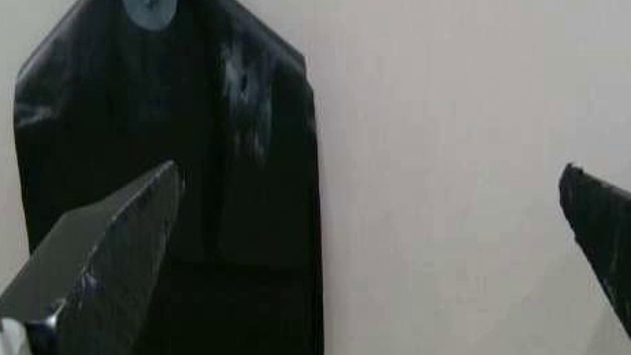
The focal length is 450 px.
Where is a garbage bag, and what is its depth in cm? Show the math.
Position in the image: (155, 73)
Edges: (14, 128), (313, 117)
Span in the image = √((313 - 14)² + (128 - 117)²) = 299 px
Real span ≈ 30.1 cm
Depth = focal length · real span / span in the image = 450 · 30.1 / 299 = 45.3 cm
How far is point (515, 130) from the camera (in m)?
0.453
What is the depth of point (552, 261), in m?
0.480
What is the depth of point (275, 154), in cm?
45.7
